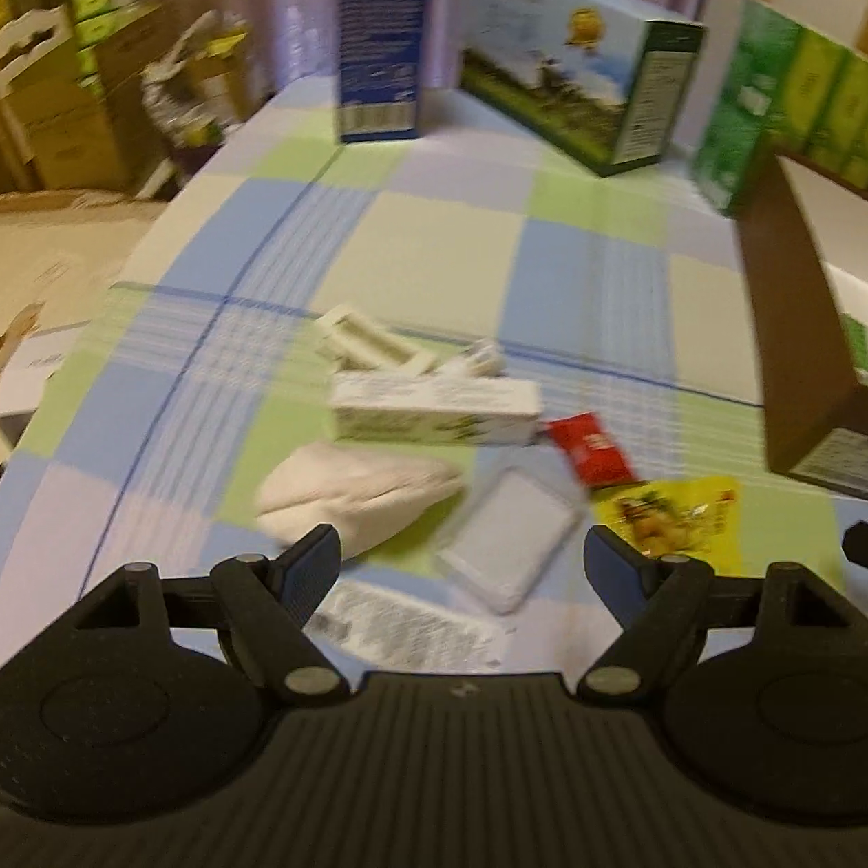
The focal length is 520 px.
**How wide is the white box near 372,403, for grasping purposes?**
Roughly 42 mm.

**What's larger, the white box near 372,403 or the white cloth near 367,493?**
The white box.

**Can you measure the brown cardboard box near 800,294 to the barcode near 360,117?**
Roughly 472 mm.

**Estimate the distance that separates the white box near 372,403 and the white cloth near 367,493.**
Roughly 75 mm.

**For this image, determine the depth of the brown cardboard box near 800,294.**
Roughly 341 mm.

